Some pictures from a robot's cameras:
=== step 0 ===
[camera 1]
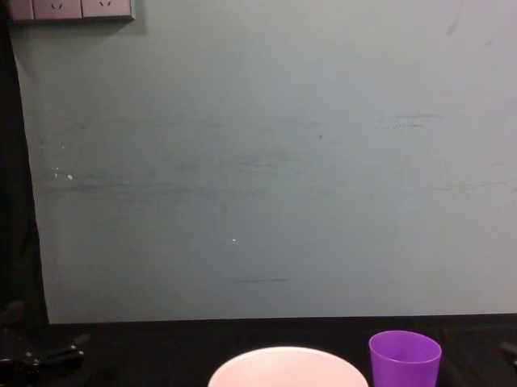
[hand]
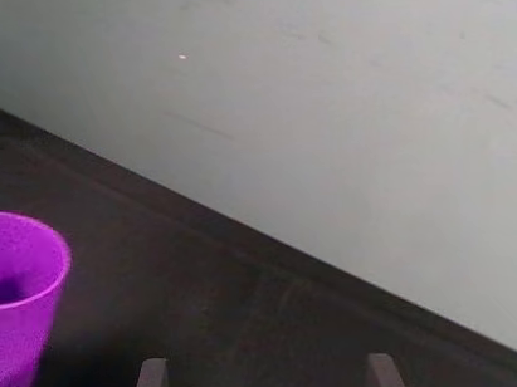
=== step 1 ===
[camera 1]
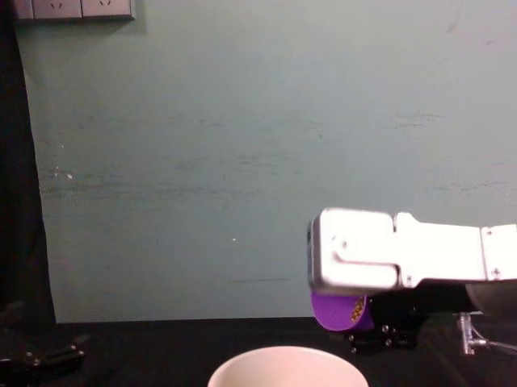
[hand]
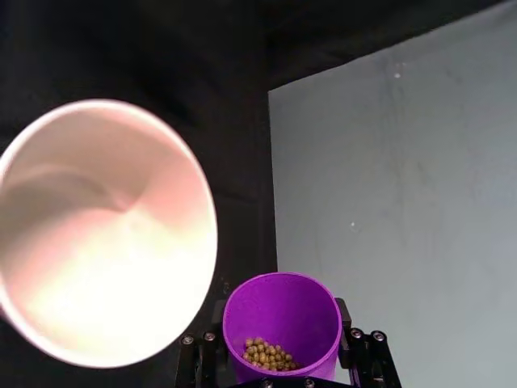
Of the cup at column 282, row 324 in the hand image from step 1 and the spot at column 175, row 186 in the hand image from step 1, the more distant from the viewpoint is the spot at column 175, row 186 in the hand image from step 1.
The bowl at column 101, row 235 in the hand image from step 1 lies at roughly 216 mm from the camera.
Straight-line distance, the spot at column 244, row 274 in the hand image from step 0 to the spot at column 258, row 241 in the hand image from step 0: 50 mm.
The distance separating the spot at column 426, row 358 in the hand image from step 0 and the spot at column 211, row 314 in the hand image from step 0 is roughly 160 mm.
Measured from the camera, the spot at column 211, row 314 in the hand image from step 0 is 334 mm away.
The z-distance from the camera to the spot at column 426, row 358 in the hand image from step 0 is 365 mm.
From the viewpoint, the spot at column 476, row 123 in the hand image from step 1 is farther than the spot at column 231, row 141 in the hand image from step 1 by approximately 218 mm.
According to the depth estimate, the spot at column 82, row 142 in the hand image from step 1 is 176 mm from the camera.
